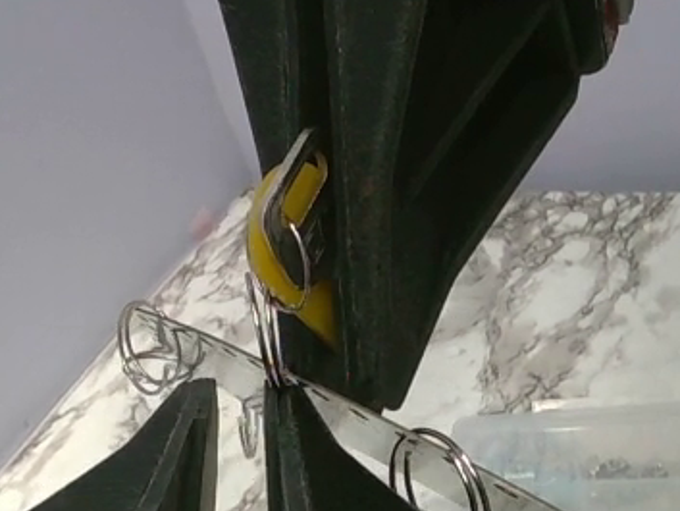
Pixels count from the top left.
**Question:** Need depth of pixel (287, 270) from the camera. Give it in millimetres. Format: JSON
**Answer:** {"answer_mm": 123}

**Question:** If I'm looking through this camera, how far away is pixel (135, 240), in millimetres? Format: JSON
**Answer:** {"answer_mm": 727}

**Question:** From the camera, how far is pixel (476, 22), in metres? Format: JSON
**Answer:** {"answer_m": 0.144}

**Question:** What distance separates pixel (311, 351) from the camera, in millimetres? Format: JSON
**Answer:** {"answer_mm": 138}

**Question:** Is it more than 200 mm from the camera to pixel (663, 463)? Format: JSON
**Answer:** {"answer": true}

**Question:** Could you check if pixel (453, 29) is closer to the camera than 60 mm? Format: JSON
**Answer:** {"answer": false}

